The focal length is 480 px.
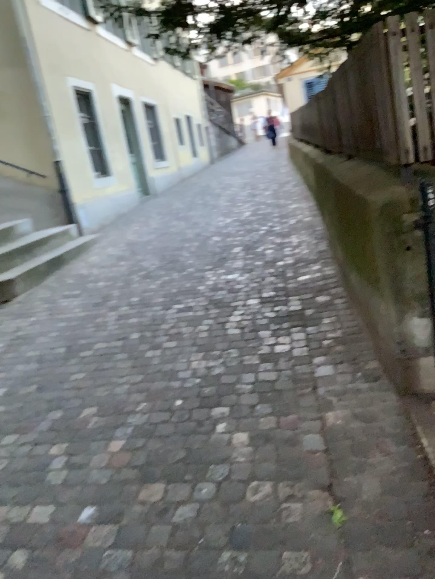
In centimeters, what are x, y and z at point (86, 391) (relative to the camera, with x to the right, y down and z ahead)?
(-75, 62, 278)

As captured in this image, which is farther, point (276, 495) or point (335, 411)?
point (335, 411)

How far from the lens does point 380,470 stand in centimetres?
182

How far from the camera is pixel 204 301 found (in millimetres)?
3873

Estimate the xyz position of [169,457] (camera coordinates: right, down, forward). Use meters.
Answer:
(-0.20, 0.76, 2.11)

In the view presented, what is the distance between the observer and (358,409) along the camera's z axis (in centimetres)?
219

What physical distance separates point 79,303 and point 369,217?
2.93 m

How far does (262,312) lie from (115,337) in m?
1.07

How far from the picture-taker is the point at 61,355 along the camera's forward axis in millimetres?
3312

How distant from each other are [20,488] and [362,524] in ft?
4.61

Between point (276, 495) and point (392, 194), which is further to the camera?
point (392, 194)

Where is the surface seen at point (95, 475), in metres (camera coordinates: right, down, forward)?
(-0.52, 0.82, 2.07)

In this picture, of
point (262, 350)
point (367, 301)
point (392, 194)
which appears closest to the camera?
point (392, 194)

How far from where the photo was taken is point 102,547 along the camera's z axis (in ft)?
5.55

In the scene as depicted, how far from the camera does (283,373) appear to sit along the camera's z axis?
264 cm

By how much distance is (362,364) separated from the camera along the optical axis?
2529mm

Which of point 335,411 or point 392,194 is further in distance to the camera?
point 335,411

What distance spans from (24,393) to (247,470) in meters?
1.57

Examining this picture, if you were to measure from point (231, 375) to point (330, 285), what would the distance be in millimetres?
1349

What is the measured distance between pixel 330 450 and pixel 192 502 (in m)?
0.59

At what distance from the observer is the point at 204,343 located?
3.14 metres

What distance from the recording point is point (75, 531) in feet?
5.85

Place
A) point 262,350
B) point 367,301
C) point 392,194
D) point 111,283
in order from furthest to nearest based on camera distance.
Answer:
point 111,283 > point 262,350 > point 367,301 > point 392,194
